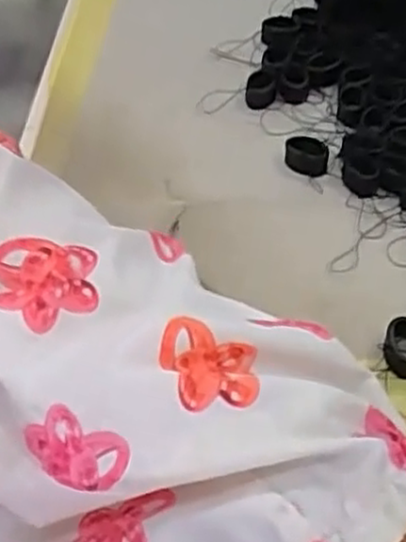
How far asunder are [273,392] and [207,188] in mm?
164

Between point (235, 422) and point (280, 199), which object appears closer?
point (235, 422)

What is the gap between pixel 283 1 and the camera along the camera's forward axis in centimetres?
42.2

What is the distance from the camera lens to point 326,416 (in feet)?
0.591

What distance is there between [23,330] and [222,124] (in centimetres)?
20.1

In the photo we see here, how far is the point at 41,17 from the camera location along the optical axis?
62.6 centimetres

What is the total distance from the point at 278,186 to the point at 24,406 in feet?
0.626

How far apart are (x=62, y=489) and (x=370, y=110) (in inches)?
9.94

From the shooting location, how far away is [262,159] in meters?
0.351

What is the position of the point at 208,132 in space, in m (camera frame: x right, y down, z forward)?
(0.003, -0.063, 0.359)

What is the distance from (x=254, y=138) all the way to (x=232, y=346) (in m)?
0.190

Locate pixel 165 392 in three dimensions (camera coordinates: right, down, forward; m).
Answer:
(-0.009, 0.029, 0.175)

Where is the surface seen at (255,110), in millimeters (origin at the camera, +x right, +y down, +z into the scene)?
(26, -76, 370)

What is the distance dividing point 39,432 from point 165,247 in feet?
0.259

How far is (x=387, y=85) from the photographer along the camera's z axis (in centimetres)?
37.3

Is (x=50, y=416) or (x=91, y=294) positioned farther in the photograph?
(x=91, y=294)

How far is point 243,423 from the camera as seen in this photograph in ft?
0.573

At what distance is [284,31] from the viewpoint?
401 mm

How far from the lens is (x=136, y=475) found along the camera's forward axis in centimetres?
16.6

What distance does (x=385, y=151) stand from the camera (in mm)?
339

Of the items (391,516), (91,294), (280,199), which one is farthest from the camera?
(280,199)

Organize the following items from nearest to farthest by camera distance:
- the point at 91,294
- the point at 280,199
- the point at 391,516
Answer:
the point at 391,516 → the point at 91,294 → the point at 280,199
